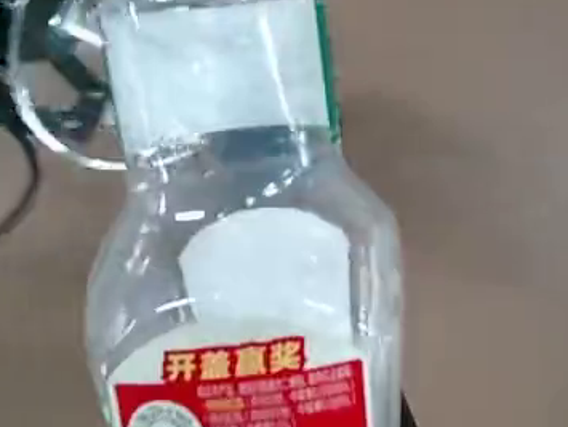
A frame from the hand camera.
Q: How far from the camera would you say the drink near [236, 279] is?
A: Approx. 4.0 in.
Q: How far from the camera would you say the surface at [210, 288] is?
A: Approx. 4.0 in.
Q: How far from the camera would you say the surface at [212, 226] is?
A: Approx. 4.1 in.
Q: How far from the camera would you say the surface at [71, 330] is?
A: Approx. 25.9 in.
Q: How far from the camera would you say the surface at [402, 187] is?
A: Approx. 23.7 in.
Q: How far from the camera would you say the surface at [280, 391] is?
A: Approx. 4.0 in.
